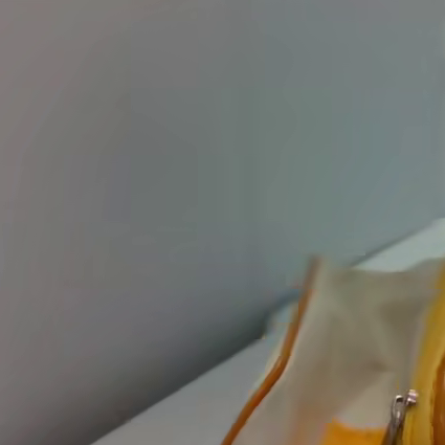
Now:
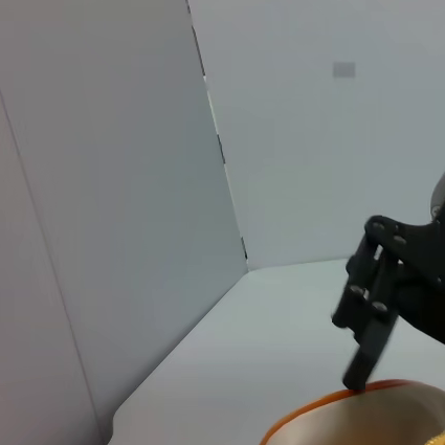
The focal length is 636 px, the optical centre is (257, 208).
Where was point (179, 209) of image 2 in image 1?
[385, 128]
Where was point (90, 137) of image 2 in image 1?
[307, 25]
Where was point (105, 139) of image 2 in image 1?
[322, 31]
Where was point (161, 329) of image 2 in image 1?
[342, 246]
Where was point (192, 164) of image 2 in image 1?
[408, 83]
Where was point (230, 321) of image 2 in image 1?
[417, 258]
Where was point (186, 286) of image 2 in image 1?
[376, 211]
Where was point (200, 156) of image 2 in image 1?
[419, 77]
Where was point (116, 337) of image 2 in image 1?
[294, 240]
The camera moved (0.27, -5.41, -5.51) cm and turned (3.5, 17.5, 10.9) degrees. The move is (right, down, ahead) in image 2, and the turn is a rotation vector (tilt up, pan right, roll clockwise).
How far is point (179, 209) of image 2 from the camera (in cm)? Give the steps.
Match in image 1: (385, 128)
Lens distortion: small
Without the rotation = (385, 128) rotated by (-3.5, -17.5, -10.9) degrees = (176, 164)
Disparity in y = 164 − 209 = -45 px
Pixels from centre = 164 − 208 = -44 px
Depth = (focal length × move down − pixels from centre × move ahead) ÷ disparity = (636 × (-5.41) − (-44) × (-5.51)) ÷ (-45) = (-3440.76 − 242.44) ÷ (-45) = -3683.2 ÷ (-45) = 81.8 cm
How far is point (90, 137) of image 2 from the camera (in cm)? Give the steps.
Match in image 1: (307, 25)
Lens distortion: small
Without the rotation = (307, 25) rotated by (-3.5, -17.5, -10.9) degrees = (79, 74)
Disparity in y = 74 − 137 = -63 px
Pixels from centre = 74 − 208 = -134 px
Depth = (focal length × move down − pixels from centre × move ahead) ÷ disparity = (636 × (-5.41) − (-134) × (-5.51)) ÷ (-63) = (-3440.76 − 738.34) ÷ (-63) = -4179.1 ÷ (-63) = 66.3 cm
